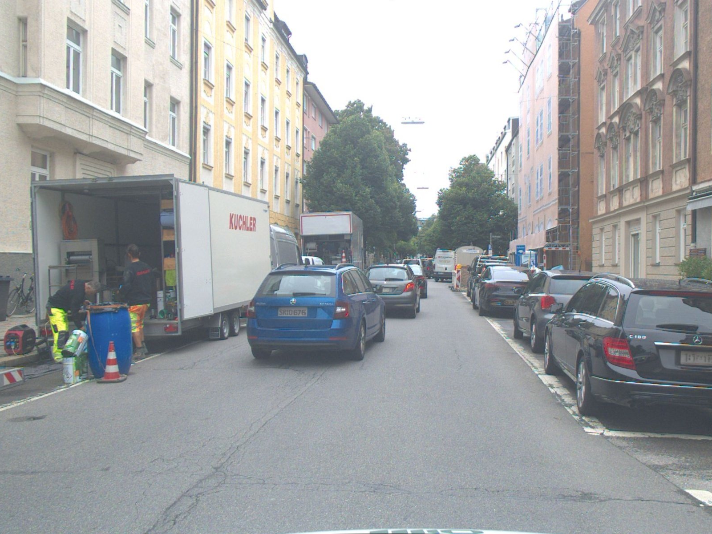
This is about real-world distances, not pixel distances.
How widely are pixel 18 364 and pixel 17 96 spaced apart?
10.2 metres

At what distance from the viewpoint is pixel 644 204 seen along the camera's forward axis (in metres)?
28.4

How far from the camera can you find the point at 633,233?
31035 mm

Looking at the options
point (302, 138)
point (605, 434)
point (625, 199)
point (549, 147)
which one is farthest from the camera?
point (302, 138)

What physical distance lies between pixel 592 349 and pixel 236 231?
963cm

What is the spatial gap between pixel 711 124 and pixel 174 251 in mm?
16719

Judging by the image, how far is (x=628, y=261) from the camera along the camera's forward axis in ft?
102

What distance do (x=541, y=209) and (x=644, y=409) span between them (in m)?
41.5

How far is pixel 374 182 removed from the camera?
2144 inches

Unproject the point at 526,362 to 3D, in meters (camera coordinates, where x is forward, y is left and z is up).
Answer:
(11.39, -2.72, -1.45)

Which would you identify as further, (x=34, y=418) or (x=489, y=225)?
(x=489, y=225)

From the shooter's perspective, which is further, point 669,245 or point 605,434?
point 669,245

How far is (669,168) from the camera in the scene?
25.6m

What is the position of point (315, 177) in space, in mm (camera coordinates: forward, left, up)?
(53930, 3043, 6391)

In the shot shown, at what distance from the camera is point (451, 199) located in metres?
67.6

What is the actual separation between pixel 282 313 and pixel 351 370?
4.16 ft

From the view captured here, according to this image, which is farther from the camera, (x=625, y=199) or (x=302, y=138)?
(x=302, y=138)

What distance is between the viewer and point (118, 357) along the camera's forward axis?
959 centimetres

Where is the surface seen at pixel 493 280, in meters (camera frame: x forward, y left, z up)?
(21.45, -4.13, -0.39)

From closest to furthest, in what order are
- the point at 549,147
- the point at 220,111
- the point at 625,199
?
the point at 625,199
the point at 220,111
the point at 549,147

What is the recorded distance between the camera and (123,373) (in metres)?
9.99

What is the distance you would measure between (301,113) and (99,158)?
117ft

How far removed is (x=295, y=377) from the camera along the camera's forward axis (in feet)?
32.2
